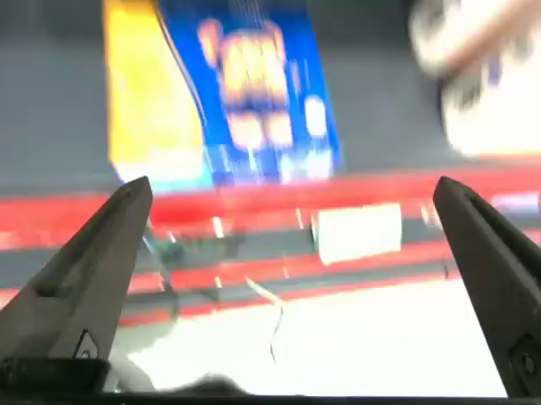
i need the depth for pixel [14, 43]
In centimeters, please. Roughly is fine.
29
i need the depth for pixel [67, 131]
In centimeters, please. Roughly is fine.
28
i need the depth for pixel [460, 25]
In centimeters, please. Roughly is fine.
34
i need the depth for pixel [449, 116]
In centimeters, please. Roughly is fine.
36
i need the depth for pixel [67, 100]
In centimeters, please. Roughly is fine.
28
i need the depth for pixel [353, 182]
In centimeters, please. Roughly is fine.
33
